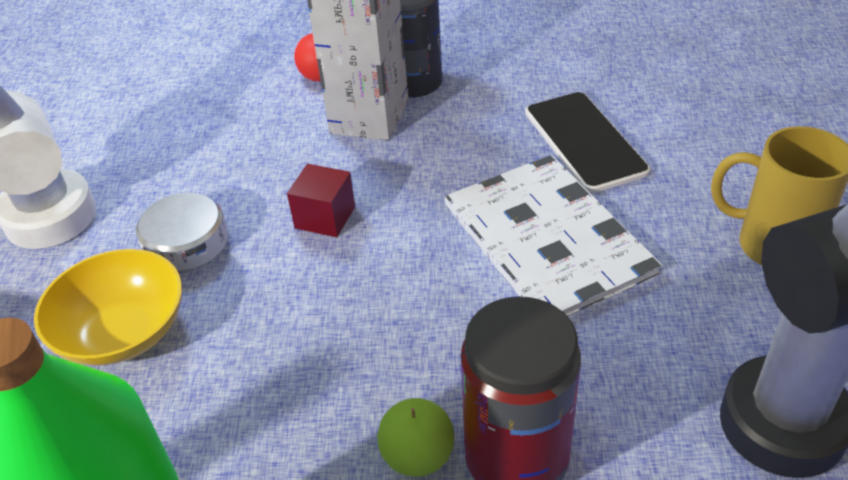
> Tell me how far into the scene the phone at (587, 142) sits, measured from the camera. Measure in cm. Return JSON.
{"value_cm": 94.7}
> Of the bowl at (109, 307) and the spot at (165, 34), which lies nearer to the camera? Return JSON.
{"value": "bowl at (109, 307)"}
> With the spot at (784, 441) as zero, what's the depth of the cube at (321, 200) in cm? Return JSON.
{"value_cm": 19.9}
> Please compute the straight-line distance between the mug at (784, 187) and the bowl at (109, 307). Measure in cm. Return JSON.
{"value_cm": 61.9}
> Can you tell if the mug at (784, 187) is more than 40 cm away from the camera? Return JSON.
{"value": true}
